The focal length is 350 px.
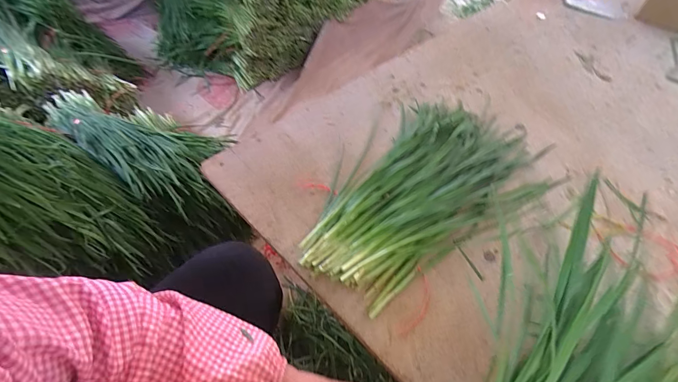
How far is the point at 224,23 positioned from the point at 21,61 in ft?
1.768

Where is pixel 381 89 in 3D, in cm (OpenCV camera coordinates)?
(8.7, -21.0, 71.9)

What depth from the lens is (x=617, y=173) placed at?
0.634 meters

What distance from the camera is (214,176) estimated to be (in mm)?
554

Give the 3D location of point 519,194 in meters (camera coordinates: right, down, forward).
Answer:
(0.301, 0.005, 0.581)

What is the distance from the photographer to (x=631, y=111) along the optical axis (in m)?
0.744

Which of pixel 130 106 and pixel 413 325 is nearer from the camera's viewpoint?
pixel 413 325

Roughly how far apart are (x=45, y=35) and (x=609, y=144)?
1380 mm

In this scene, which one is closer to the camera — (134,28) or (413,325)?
(413,325)

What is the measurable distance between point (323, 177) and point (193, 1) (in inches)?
38.89

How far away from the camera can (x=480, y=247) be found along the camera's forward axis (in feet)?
1.702

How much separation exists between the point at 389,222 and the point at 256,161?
25.0 cm

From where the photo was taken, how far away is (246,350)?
337mm

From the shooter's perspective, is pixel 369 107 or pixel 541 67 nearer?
pixel 369 107

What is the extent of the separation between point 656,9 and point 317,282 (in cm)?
119.9

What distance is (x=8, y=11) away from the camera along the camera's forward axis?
905 millimetres

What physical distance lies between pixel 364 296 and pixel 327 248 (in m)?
0.079

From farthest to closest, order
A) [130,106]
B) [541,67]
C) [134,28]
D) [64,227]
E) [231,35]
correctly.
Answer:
[134,28] > [231,35] > [130,106] > [541,67] > [64,227]

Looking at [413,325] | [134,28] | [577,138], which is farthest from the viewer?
[134,28]

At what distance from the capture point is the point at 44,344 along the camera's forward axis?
0.745ft

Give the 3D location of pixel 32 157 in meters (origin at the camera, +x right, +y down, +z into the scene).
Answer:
(-0.522, -0.056, 0.592)

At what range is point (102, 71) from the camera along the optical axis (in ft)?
3.343

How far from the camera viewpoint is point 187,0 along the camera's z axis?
1.187 meters
